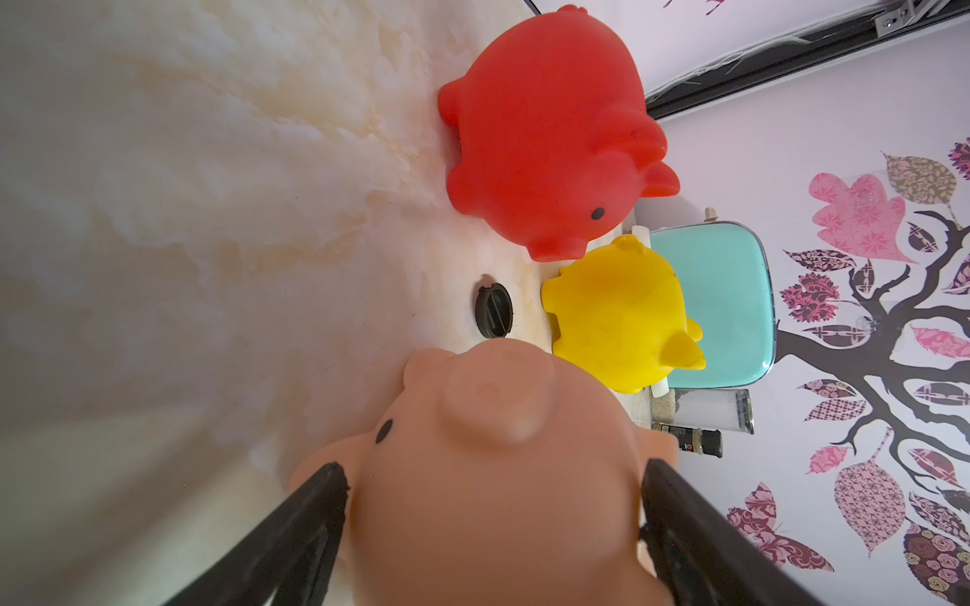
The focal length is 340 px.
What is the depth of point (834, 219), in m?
0.610
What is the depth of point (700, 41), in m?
0.567
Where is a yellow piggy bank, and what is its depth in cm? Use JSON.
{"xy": [614, 297], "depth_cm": 25.5}
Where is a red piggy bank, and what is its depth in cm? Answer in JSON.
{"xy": [564, 144], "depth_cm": 15.3}
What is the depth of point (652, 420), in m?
0.627
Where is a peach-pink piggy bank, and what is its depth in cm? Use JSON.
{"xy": [496, 468], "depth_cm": 8.2}
